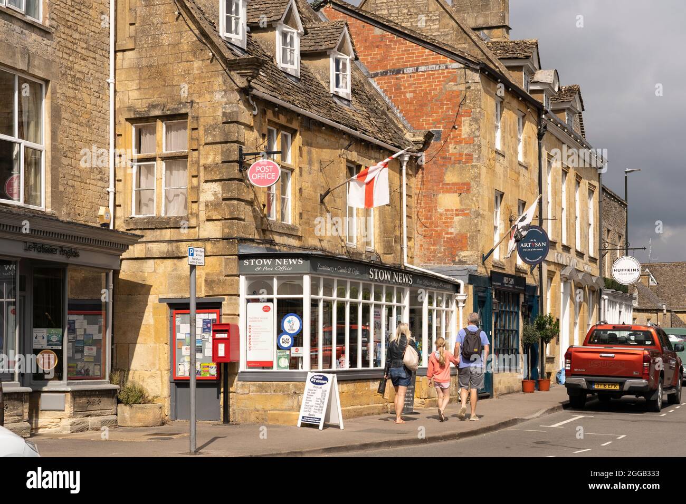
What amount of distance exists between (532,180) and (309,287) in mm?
15125

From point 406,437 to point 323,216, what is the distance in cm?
702

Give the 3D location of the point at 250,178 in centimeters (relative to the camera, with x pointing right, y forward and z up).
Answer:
(-175, 1741, 138)

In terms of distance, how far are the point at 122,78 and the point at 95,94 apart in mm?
956

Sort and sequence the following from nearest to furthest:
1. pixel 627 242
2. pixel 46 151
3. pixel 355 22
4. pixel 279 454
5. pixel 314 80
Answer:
pixel 279 454
pixel 46 151
pixel 314 80
pixel 355 22
pixel 627 242

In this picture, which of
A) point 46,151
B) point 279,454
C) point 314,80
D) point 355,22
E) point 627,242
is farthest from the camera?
point 627,242

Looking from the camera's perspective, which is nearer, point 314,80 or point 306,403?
point 306,403

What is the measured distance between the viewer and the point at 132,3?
18672mm

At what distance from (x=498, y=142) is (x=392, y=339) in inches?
455

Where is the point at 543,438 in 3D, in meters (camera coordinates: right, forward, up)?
(3.45, 15.87, -3.22)

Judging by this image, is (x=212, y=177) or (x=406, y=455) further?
(x=212, y=177)

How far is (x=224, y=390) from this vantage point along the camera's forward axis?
1731 cm

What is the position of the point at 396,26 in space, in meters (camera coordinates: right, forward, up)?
(1.57, 27.05, 6.65)

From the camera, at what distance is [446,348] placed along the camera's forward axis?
77.0 ft

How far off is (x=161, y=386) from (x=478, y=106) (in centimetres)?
1235

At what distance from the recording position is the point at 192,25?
59.4 feet

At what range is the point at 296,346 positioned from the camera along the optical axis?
17.3 meters

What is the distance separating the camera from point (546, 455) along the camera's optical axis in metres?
13.3

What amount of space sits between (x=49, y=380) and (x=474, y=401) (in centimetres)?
810

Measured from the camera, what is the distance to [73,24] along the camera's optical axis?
1709 centimetres

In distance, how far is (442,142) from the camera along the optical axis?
84.5 ft

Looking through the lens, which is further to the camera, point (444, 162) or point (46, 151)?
point (444, 162)

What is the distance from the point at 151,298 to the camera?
18.2 meters
